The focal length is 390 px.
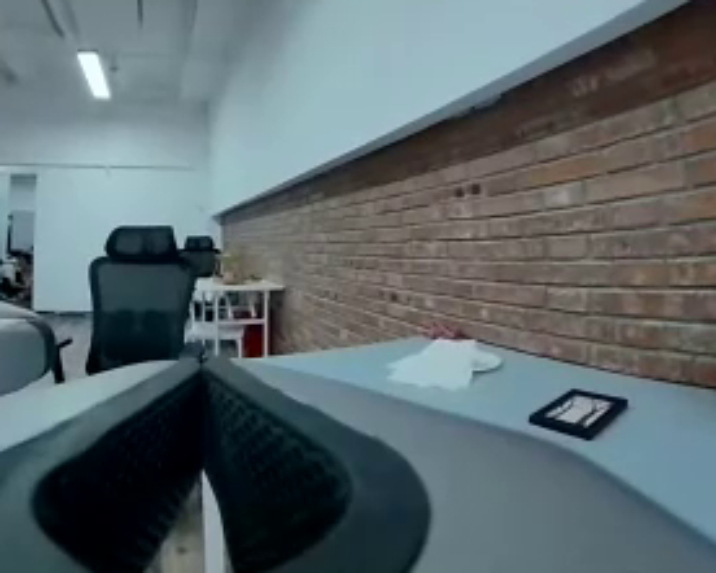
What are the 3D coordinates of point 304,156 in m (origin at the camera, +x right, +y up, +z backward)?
(-0.253, 0.664, -1.973)

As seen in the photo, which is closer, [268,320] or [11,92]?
[268,320]

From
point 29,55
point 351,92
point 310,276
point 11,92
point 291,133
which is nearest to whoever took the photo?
point 351,92

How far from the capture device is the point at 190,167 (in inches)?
188.42

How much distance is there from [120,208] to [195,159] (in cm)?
125.5

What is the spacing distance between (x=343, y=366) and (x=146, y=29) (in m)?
3.78

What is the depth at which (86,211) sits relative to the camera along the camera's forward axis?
164.93 inches

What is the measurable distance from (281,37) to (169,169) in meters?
3.28

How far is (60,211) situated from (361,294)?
4.42m

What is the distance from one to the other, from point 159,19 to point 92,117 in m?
2.13

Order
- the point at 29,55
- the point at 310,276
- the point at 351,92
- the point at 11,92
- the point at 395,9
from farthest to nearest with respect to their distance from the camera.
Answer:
the point at 11,92 > the point at 29,55 > the point at 310,276 > the point at 351,92 > the point at 395,9

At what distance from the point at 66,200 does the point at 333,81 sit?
4.37 meters

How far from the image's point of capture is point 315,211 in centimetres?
224.4

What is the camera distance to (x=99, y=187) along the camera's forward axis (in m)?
4.23

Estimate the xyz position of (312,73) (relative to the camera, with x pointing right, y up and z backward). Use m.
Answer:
(-0.173, 1.038, -1.767)

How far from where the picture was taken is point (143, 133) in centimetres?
440.0

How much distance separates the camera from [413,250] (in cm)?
150.1

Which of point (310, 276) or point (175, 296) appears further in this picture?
point (310, 276)

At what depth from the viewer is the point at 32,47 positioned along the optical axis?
2785 mm

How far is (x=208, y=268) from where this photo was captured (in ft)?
12.66

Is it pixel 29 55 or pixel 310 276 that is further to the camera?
pixel 29 55

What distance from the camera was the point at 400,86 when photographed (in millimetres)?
1209

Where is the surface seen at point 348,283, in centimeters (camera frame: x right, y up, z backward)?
(-4.2, 1.2, -196.6)
